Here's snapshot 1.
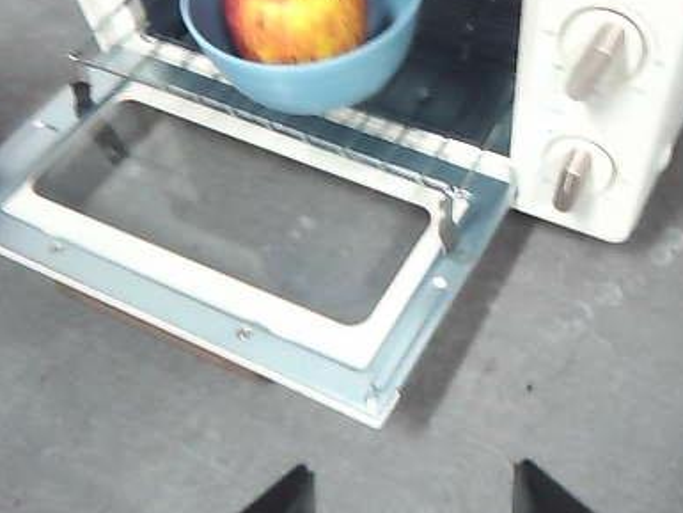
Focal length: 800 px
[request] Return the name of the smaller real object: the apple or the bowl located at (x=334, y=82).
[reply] The apple
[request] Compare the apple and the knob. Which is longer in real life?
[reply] The apple
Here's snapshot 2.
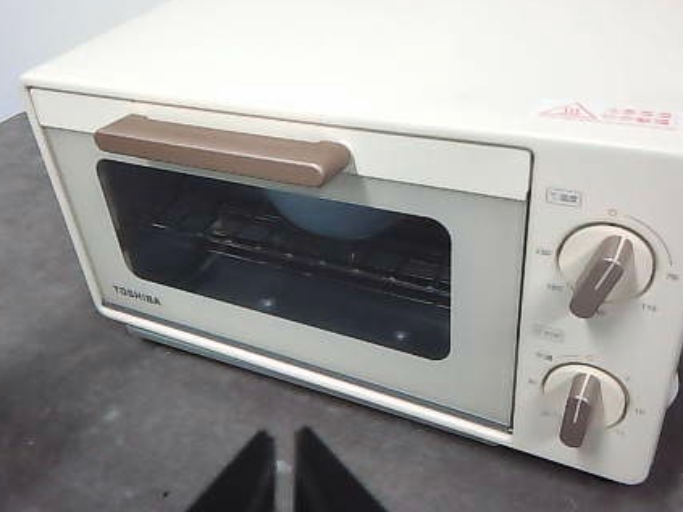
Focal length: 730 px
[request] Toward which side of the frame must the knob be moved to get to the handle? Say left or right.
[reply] Left
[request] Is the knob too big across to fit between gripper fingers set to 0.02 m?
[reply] Yes
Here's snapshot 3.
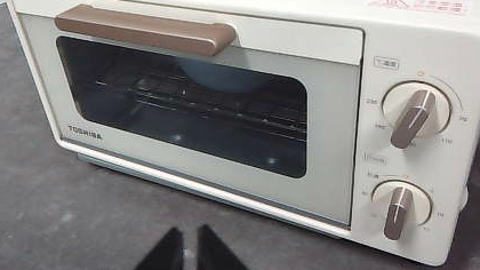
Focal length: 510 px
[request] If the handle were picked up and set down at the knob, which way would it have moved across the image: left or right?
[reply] Right
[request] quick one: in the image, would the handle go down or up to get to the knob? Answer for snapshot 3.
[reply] Down
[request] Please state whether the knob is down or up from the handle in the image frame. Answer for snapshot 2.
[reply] Down
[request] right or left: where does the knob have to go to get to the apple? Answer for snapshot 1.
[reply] Left
